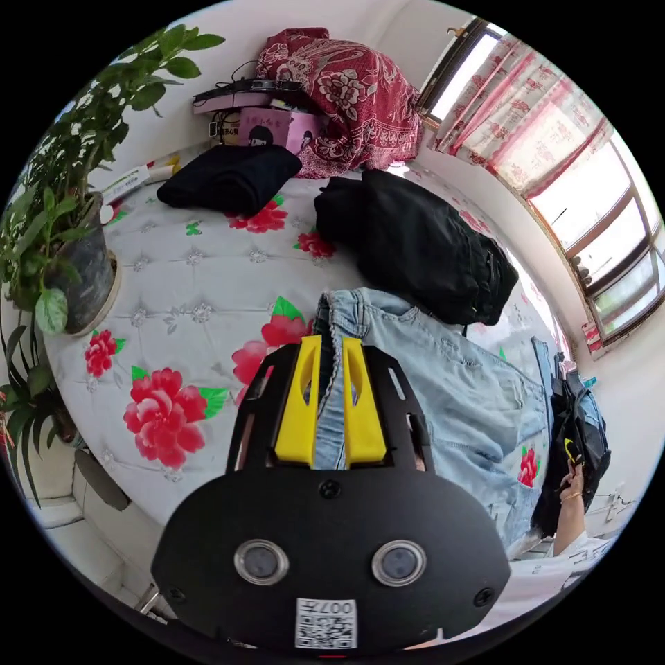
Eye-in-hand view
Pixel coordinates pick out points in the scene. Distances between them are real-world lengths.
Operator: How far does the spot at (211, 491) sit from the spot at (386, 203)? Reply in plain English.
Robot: Straight-line distance, the spot at (386, 203) to the spot at (211, 491): 41.4 centimeters.
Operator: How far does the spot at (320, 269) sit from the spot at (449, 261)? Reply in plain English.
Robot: Straight-line distance, the spot at (449, 261) to the spot at (320, 269): 25.5 centimeters.
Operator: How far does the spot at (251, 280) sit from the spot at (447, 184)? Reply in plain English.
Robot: Straight-line distance, the spot at (447, 184) to the spot at (251, 280): 165.5 centimeters.
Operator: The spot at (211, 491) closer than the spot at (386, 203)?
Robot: yes
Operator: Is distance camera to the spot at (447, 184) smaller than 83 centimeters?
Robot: no
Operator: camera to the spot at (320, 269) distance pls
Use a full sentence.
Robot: The range from the camera to the spot at (320, 269) is 36.5 centimeters.
